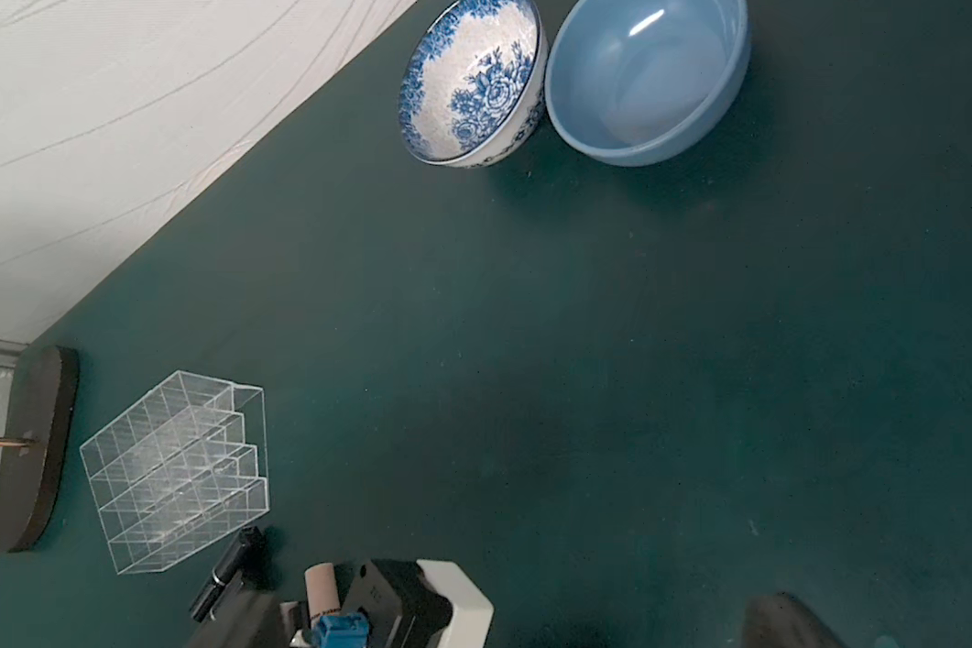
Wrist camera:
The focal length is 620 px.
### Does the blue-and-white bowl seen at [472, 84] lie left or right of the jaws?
Left

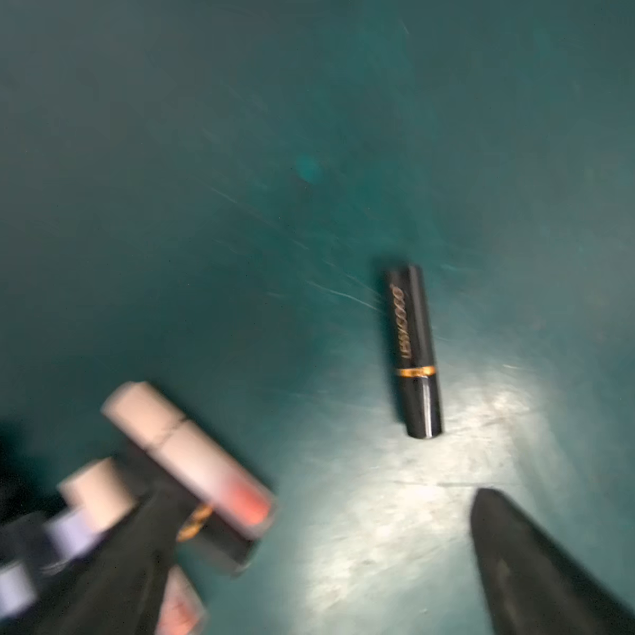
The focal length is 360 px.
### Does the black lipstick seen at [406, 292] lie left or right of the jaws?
Right

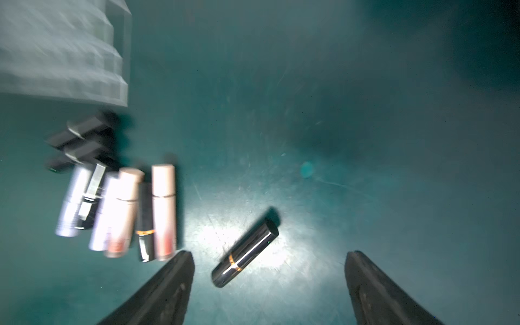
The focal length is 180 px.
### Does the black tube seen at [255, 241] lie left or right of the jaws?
Left

